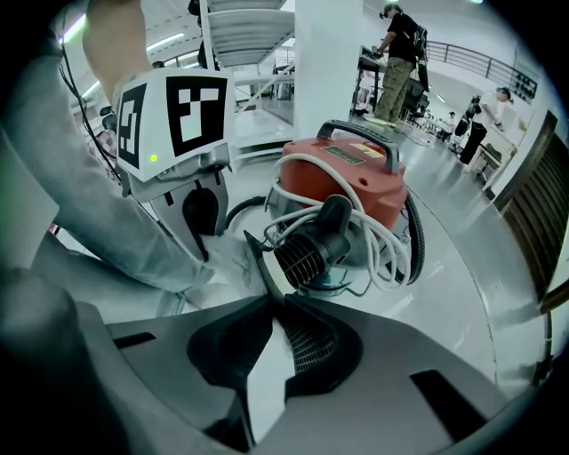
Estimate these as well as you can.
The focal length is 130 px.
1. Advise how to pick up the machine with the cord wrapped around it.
Lift it by the handle on top, keeping the loops of cord from snagging.
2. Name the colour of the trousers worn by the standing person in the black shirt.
Olive green
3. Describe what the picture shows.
A wide-angle view from a gripper shows a red machine with a dark handle and a white cord wrapped around it on a pale floor, with a second gripper bearing black-and-white markers on the left and people in the background.
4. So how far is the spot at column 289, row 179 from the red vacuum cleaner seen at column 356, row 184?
about 8.9 centimetres
